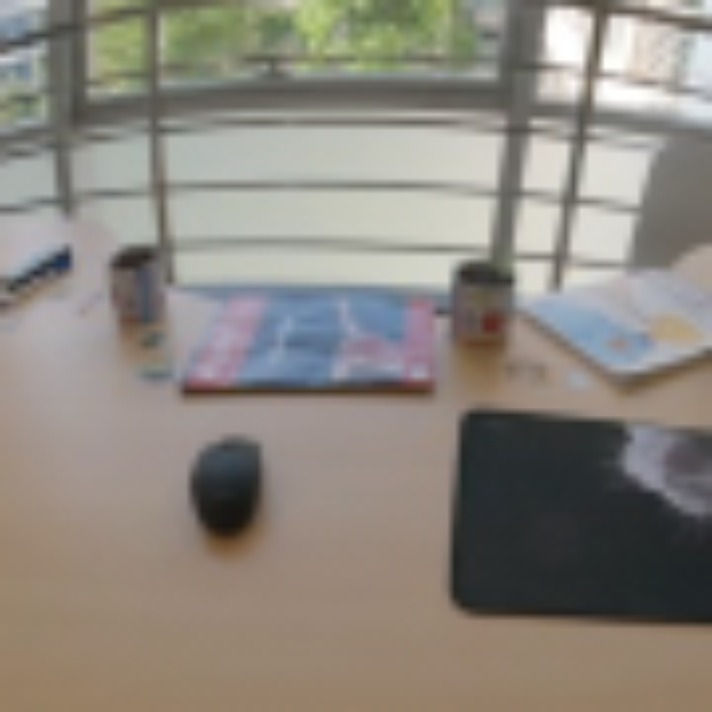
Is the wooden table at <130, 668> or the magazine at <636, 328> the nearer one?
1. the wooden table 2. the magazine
1.

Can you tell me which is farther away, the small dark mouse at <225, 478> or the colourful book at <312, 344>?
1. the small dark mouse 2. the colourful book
2.

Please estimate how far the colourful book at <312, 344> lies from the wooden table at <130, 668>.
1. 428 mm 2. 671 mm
1.

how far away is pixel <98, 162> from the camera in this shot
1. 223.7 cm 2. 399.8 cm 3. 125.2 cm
1.

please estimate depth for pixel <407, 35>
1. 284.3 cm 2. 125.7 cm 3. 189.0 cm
3.

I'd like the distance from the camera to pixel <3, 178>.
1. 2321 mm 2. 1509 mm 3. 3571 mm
1.

